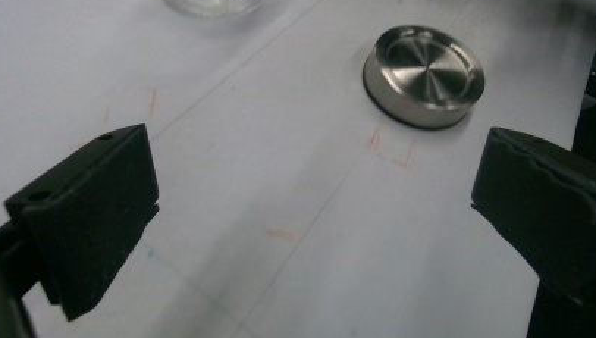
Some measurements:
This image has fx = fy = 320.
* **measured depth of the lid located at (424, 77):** 19.2 centimeters
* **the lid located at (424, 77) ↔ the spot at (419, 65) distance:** 1.0 centimeters
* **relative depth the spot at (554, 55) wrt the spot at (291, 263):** 10.9 centimeters
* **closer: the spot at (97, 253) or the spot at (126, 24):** The spot at (97, 253)
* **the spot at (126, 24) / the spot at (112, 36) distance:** 1.4 centimeters
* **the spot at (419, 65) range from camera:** 19.6 centimeters
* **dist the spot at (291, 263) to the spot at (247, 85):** 10.7 centimeters
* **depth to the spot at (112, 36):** 19.5 centimeters
